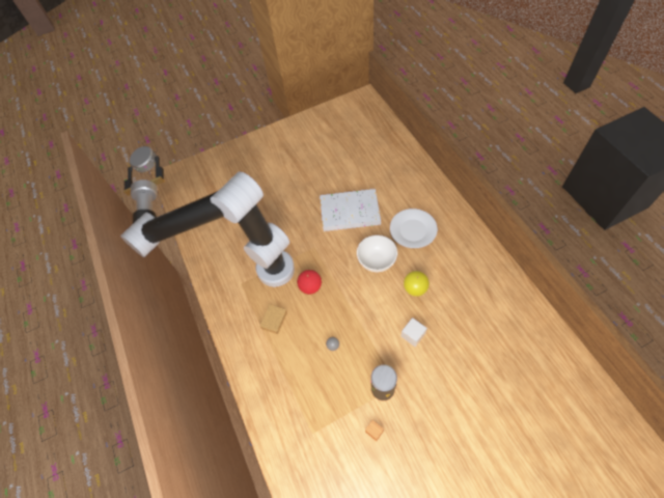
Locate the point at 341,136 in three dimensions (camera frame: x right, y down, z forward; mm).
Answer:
(37, -422, 1726)

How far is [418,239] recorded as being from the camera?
1475 millimetres

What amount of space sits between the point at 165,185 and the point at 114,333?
0.729 metres

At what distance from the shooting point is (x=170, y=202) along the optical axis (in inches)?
64.03

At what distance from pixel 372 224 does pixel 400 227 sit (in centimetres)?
9.2

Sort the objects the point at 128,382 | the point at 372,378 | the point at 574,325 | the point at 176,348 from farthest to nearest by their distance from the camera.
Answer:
1. the point at 176,348
2. the point at 574,325
3. the point at 372,378
4. the point at 128,382

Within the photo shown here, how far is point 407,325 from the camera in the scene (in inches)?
50.60

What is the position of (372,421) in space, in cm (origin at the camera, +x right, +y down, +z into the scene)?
(10.4, 44.0, 117.2)

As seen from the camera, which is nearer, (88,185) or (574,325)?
(574,325)

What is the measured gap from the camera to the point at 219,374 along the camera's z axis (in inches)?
78.76

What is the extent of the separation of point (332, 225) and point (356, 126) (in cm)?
47.1

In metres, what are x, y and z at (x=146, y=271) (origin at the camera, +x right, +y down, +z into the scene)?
(-0.658, 0.079, 1.635)

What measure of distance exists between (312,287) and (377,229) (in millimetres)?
309

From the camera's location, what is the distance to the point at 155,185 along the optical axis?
4.735 ft

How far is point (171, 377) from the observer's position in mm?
1341

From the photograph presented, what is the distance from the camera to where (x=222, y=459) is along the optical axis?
1.482m

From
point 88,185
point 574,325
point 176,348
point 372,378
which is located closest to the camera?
point 372,378

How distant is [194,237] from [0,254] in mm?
1531

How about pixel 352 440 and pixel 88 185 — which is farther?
pixel 88 185

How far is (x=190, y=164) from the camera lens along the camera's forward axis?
1710mm

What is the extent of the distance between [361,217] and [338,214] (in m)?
0.076

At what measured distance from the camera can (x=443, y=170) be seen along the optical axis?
1596 millimetres

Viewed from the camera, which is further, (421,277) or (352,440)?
(421,277)
